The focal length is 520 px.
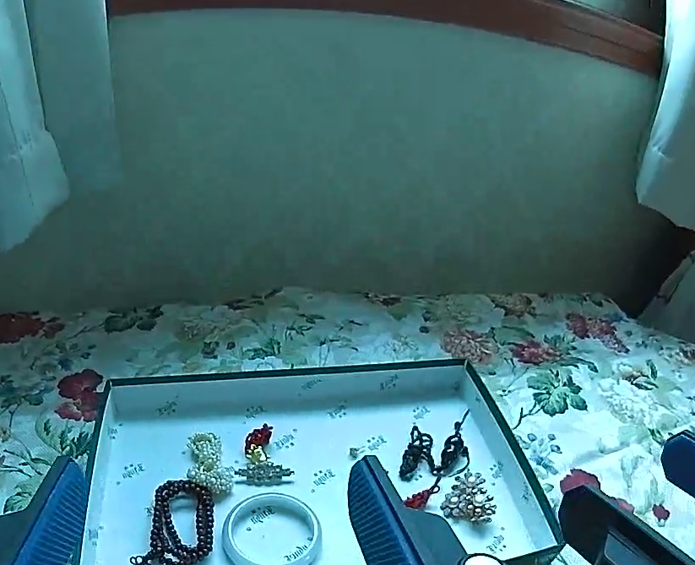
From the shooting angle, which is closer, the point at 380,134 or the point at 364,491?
the point at 364,491

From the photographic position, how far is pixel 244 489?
14.42 inches

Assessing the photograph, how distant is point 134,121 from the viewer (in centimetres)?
55.3

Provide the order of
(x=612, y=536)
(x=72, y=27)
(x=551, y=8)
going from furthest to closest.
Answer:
(x=551, y=8)
(x=72, y=27)
(x=612, y=536)

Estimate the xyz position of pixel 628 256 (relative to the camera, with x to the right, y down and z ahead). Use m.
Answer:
(0.527, -0.060, 0.864)

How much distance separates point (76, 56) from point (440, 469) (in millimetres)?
499

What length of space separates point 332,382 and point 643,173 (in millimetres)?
526

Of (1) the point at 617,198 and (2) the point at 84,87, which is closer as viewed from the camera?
(2) the point at 84,87

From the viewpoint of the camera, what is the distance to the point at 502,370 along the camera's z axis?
0.558 meters

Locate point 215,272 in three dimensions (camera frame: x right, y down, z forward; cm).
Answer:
(-17.2, -1.4, 66.7)

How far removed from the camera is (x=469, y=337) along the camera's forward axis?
2.020 feet

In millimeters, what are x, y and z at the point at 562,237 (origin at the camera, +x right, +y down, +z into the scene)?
(357, -78, 803)

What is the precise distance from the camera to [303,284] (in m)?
0.712

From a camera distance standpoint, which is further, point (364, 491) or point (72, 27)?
point (72, 27)

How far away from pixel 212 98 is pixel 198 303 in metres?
0.258

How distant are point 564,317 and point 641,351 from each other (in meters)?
0.124

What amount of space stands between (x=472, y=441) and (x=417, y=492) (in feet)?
0.290

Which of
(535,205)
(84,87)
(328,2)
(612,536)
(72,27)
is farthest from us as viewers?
(535,205)

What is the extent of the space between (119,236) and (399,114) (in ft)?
1.274

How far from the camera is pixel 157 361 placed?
51.0 cm

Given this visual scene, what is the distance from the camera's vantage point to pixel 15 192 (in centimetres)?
37.3

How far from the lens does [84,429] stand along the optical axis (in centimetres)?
39.5

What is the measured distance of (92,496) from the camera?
0.311 metres
